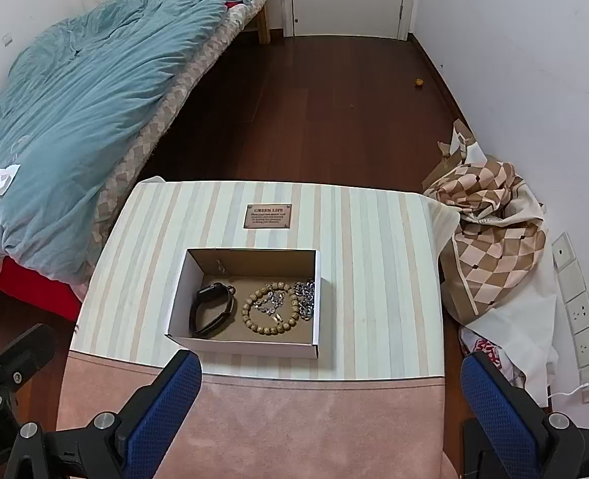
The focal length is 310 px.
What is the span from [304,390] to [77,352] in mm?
376

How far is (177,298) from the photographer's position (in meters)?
0.368

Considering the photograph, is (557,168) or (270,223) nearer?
(270,223)

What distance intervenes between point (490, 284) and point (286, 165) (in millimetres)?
859

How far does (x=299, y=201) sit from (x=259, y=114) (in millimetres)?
1083

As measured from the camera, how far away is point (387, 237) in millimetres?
468

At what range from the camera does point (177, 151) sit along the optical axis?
52.75 inches

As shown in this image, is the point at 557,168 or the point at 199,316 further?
the point at 557,168

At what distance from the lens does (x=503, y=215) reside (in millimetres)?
734

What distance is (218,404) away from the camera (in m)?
0.352

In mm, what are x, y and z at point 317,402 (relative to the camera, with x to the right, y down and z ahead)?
(24, 198, 345)

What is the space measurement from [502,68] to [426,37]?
1.047 meters

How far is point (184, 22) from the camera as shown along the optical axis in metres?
0.882

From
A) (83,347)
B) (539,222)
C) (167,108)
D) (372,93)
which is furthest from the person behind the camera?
(372,93)

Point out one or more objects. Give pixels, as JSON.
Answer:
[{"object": "bed", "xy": [53, 120]}]

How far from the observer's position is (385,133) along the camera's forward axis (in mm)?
1301

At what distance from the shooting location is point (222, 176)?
47.84 inches

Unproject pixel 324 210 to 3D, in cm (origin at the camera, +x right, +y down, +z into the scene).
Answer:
(4.9, -4.7, 50.7)
